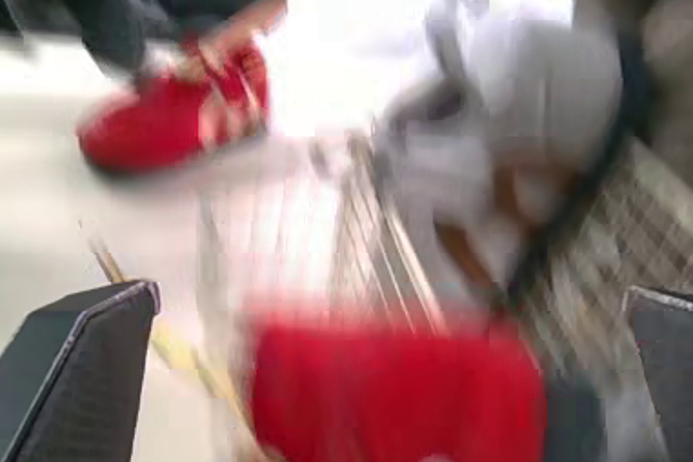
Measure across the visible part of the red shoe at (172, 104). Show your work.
Physical size ≈ 6.2 cm
Endpoints: (162, 74), (190, 159)
Apparent size = √((190 - 162)² + (159 - 74)²) = 89 px
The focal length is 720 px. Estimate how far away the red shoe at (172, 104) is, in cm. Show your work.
Depth = focal length × physical size / apparent size = 720 × 6.2 / 89 = 50.2 cm
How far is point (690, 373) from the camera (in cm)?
8.7
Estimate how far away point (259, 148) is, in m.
0.567
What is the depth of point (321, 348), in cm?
14.6
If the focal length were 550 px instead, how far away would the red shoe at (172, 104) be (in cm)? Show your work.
Depth = focal length × physical size / apparent size = 550 × 6.2 / 89 = 38.3 cm
